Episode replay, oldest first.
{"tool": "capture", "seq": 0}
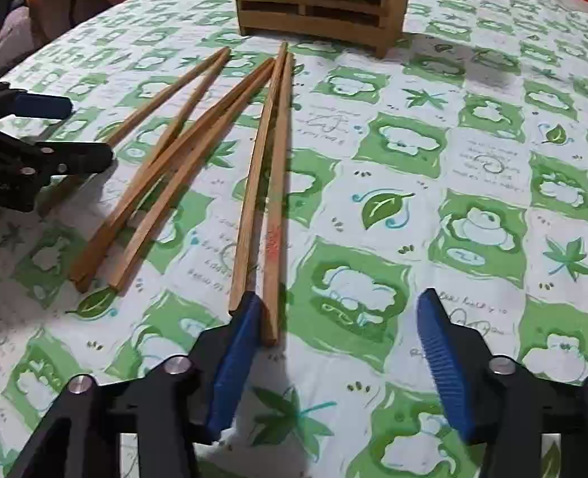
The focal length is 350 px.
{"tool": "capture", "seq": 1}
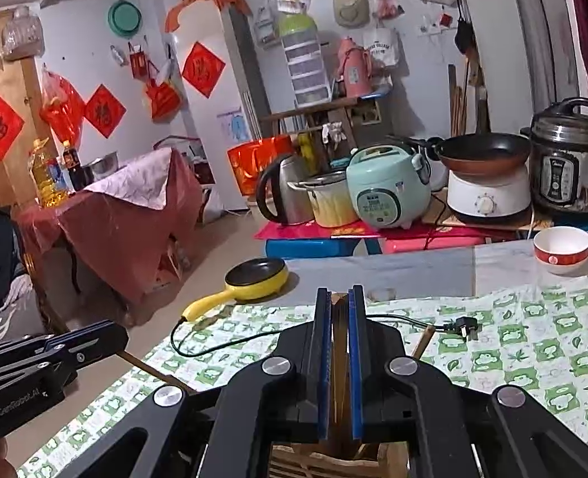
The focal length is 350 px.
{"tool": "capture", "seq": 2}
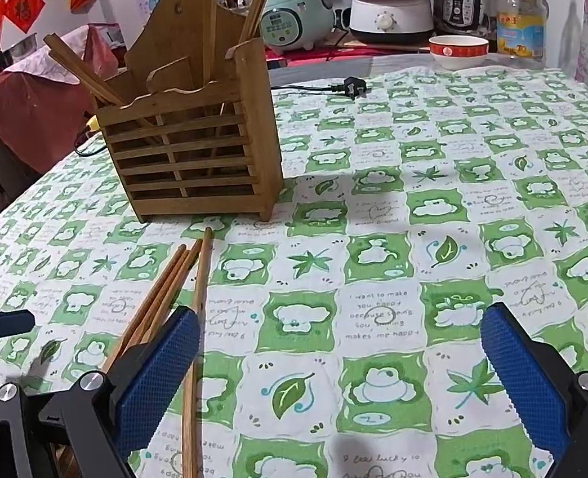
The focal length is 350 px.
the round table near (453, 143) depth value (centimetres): 32
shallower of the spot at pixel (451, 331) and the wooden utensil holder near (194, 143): spot at pixel (451, 331)
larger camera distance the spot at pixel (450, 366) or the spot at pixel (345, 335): spot at pixel (345, 335)
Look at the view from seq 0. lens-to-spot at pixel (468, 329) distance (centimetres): 9
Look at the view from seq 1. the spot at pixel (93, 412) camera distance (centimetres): 48
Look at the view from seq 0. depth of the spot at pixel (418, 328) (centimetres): 12
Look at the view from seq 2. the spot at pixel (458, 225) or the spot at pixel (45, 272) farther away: spot at pixel (45, 272)
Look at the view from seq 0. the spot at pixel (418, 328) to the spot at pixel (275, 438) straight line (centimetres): 6
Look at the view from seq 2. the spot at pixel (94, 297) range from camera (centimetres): 25
